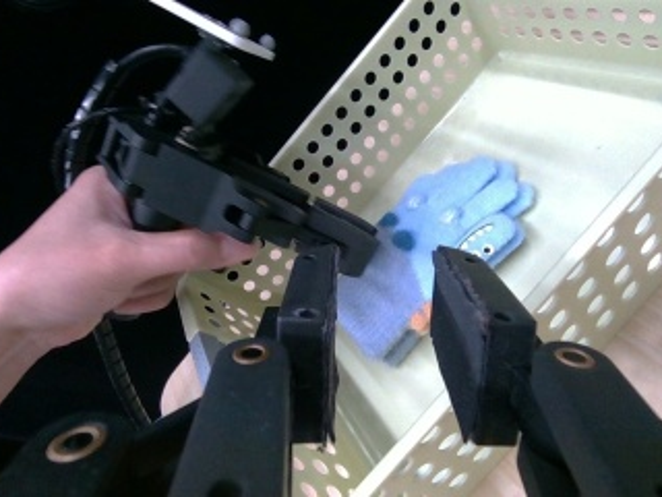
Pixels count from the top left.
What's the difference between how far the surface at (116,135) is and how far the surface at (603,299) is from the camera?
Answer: 0.033 meters
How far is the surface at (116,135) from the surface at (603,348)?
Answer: 0.234 meters
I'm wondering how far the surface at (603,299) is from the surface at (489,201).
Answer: 0.096 meters
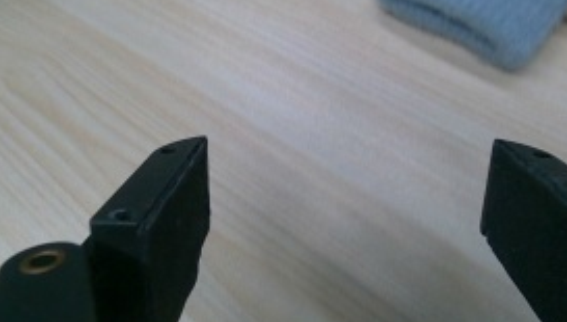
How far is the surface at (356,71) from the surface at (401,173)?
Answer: 0.041 meters
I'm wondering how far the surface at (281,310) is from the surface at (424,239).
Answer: 0.044 meters
